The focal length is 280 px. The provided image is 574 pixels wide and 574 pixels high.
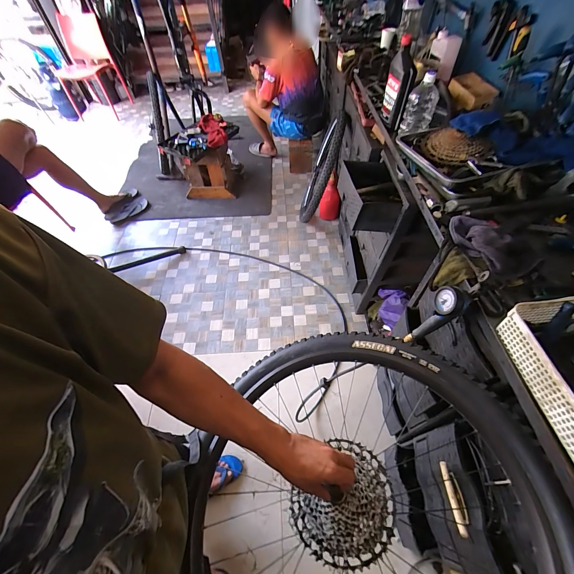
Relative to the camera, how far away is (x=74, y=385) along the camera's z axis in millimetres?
210

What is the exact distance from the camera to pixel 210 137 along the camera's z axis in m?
1.834

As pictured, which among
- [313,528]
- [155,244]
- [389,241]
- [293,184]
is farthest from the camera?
[293,184]

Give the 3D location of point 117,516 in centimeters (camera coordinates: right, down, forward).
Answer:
(-14.8, 20.1, 24.4)

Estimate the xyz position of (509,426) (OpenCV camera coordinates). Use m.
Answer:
(0.409, 0.257, 0.515)

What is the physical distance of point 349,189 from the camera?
107.8 cm

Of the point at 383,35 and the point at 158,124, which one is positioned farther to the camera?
the point at 158,124

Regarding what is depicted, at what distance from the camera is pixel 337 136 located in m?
1.460

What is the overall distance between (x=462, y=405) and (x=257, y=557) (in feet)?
3.170

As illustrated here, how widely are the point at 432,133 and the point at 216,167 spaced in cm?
143.0

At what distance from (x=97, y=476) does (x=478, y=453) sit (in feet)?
2.462

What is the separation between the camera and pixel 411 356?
2.164 ft

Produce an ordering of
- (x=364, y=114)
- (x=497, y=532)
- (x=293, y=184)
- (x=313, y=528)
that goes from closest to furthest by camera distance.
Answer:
1. (x=313, y=528)
2. (x=497, y=532)
3. (x=364, y=114)
4. (x=293, y=184)

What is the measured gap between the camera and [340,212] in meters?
1.848

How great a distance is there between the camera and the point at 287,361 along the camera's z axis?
75.9cm

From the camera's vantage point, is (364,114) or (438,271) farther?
(364,114)

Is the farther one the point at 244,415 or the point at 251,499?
the point at 251,499

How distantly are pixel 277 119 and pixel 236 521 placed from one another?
2404mm

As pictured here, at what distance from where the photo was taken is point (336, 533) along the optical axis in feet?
1.566

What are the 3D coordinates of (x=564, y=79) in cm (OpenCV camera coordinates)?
(71.2, -53.4, 71.8)

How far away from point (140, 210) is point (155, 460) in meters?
2.125

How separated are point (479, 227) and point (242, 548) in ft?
4.321

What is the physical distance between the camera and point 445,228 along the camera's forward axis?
73.8cm
